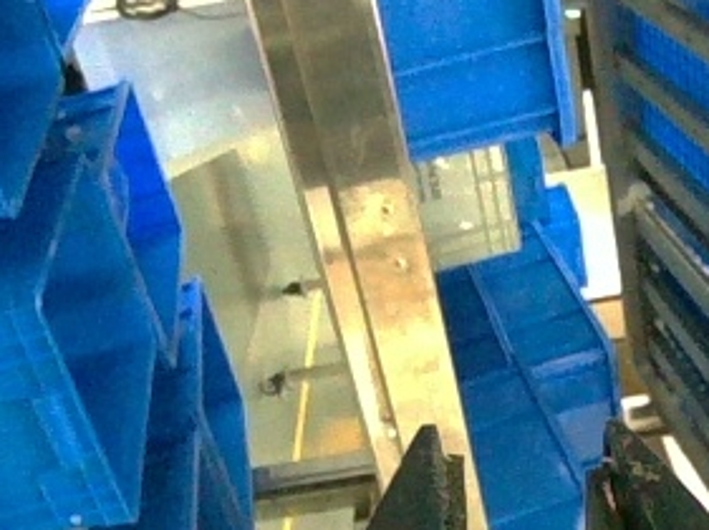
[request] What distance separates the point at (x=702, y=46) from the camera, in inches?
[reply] 53.6 in.
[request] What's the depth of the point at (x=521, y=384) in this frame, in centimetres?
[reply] 154.0 cm.
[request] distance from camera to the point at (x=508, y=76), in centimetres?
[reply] 85.4 cm.
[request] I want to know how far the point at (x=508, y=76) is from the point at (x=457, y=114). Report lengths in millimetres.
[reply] 54 mm.
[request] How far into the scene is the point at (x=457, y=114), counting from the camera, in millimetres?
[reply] 871 mm.
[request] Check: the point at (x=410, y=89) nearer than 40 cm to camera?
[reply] No.
